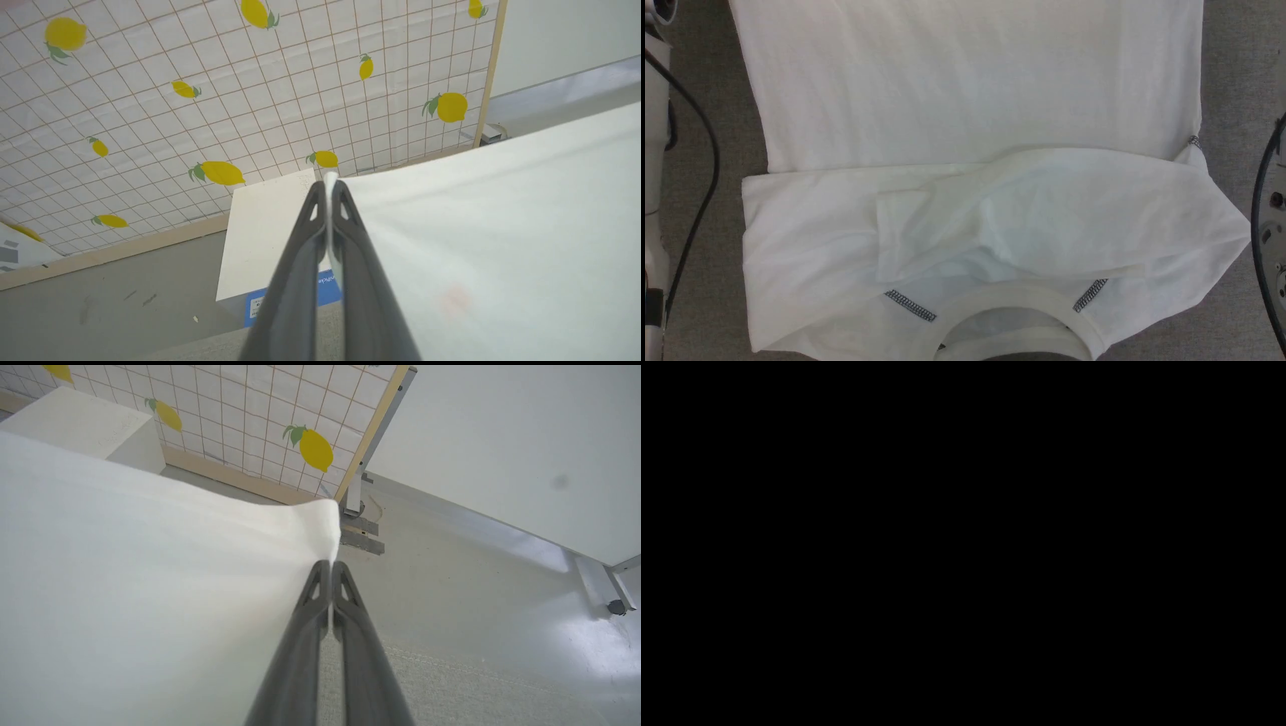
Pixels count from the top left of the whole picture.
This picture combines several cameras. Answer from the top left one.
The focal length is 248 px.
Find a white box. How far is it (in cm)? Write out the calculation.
Position in the image: (270, 235)
Edges: (223, 306), (278, 178)
Apparent size = sqrt((278 - 223)**2 + (306 - 178)**2) = 139 px
True size ~ 31.4 cm
Depth = focal length * true size / apparent size = 248 * 31.4 / 139 = 56.0 cm
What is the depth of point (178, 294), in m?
0.64
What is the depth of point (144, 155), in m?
0.56
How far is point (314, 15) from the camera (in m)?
0.44
